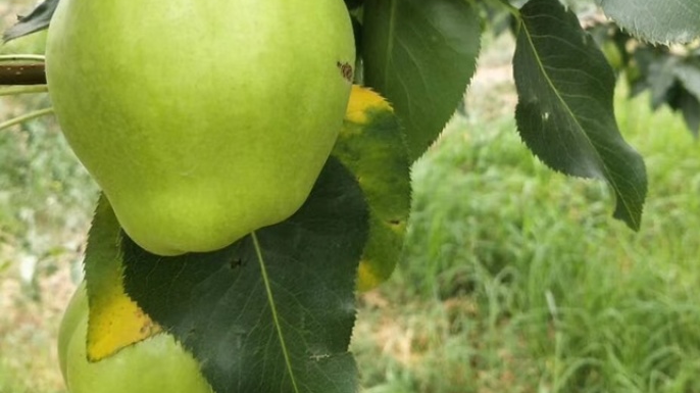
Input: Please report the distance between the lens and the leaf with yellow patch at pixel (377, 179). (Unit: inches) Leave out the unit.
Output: 15.8
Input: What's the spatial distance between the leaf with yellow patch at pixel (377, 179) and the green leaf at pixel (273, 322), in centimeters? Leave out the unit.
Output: 5.0
